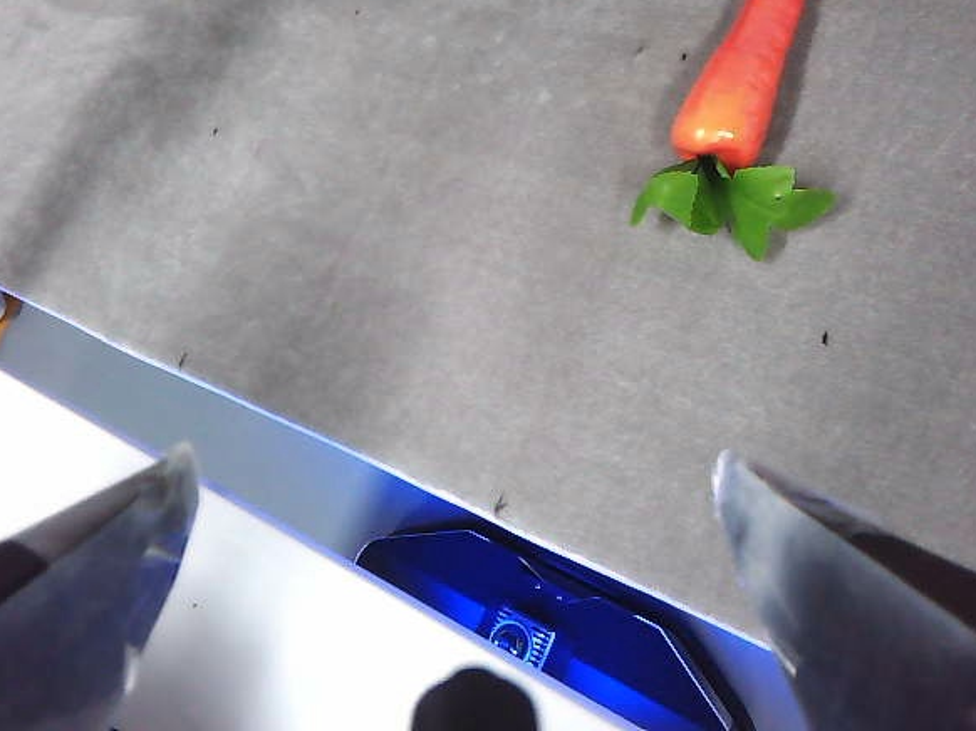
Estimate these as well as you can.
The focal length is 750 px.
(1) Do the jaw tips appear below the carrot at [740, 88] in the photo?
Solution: Yes.
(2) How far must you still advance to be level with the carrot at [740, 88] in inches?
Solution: Roughly 9.6 inches.
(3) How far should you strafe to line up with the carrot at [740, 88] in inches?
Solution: 5.0 inches right.
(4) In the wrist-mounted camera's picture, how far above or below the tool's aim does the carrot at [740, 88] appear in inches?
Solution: 1.9 inches up.
